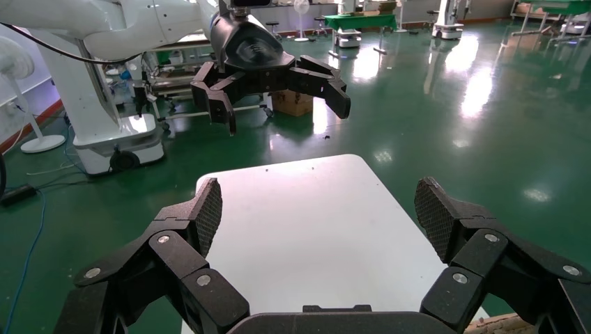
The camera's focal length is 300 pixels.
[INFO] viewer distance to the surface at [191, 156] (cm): 230.1
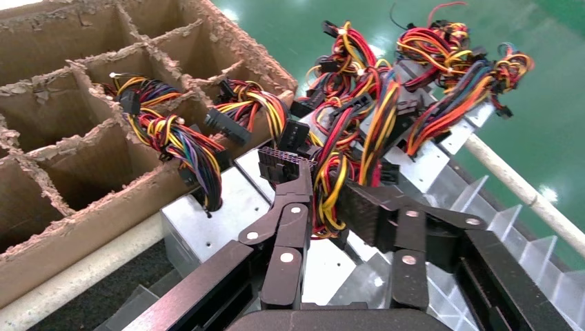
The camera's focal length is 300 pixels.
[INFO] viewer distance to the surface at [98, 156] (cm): 34.1
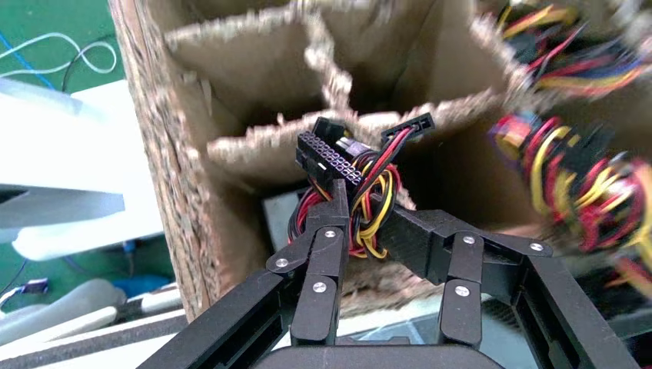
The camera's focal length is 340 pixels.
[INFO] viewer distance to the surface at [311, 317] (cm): 8.0
